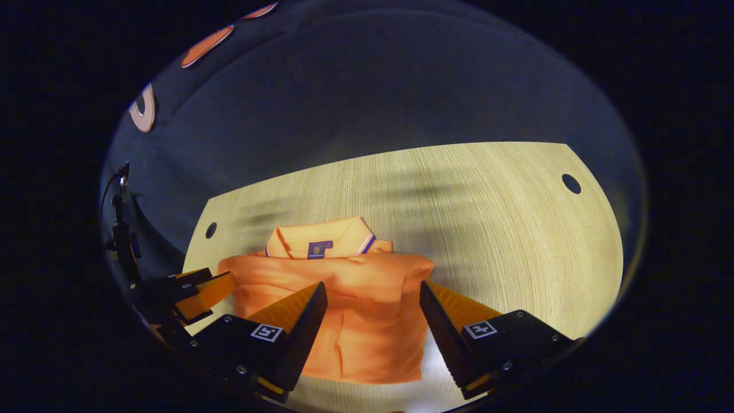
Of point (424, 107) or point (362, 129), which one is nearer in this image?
point (424, 107)

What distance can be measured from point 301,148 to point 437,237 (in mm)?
297

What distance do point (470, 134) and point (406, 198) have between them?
203mm

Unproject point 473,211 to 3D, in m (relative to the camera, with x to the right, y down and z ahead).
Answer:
(0.153, 0.001, 0.234)

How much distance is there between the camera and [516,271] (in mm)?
166

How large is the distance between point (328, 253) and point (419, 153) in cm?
26.2

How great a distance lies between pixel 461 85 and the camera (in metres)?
0.185

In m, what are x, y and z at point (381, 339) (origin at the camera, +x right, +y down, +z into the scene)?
(0.015, 0.163, 0.158)

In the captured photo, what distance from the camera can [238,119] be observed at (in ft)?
0.726

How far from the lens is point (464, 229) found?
22.4cm

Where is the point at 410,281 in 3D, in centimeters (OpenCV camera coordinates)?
(4.9, 9.1, 19.3)

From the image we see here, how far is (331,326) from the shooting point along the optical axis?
178mm

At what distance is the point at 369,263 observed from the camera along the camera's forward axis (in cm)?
20.7

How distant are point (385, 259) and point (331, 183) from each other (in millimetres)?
198

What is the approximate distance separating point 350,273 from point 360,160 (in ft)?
0.813

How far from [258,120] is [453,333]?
379 mm

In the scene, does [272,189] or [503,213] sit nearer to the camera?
[503,213]

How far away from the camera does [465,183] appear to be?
267mm

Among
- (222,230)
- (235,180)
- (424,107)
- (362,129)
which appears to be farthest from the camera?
(235,180)

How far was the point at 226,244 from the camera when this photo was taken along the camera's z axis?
0.316 metres

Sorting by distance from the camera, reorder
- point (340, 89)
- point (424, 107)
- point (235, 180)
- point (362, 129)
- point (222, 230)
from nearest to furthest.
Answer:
point (340, 89), point (424, 107), point (362, 129), point (222, 230), point (235, 180)

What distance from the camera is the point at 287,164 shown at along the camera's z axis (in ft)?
1.184
